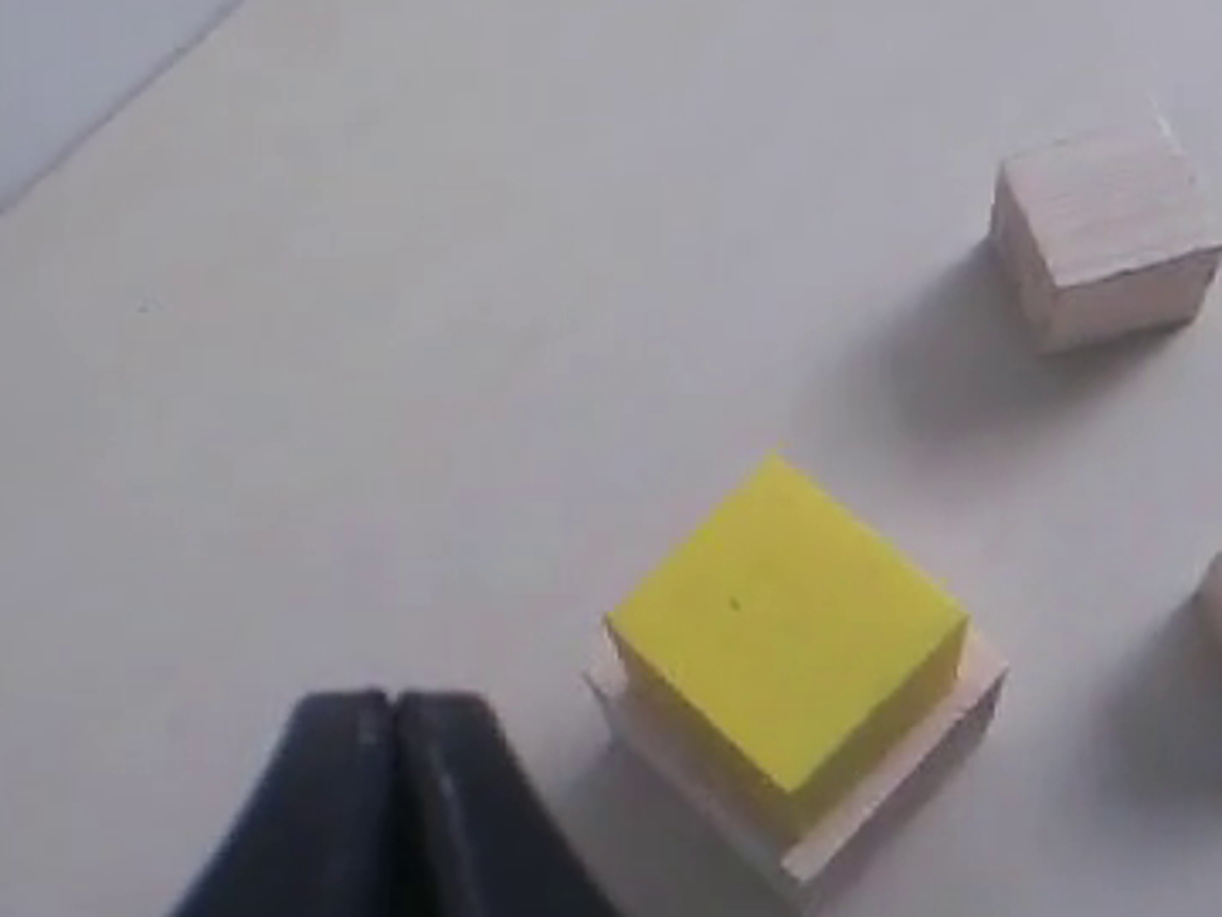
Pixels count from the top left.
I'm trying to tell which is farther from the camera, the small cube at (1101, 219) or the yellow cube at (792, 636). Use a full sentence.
Comparing the small cube at (1101, 219) with the yellow cube at (792, 636), the object at greater depth is the small cube.
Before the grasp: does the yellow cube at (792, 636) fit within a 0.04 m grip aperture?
No
